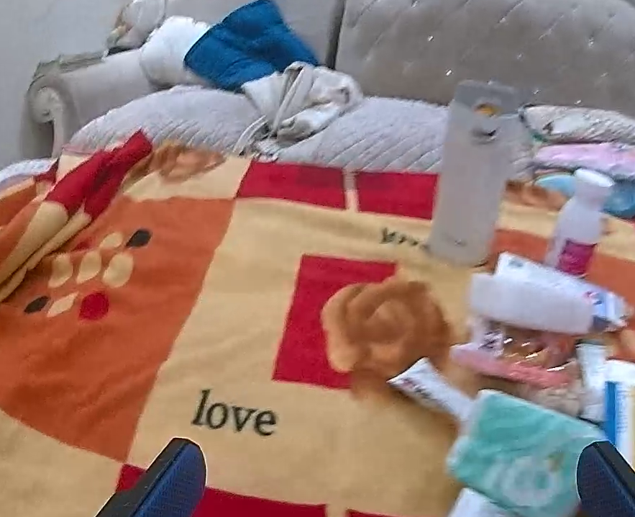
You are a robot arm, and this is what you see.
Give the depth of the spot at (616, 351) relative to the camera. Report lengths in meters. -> 0.304 meters
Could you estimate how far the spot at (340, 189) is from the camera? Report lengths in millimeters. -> 547 millimeters
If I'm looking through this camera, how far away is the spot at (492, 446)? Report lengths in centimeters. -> 19.6 centimeters
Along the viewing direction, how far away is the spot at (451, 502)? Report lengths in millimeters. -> 208 millimeters
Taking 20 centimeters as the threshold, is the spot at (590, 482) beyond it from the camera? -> no
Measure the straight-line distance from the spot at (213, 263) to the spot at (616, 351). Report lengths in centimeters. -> 36.3 centimeters
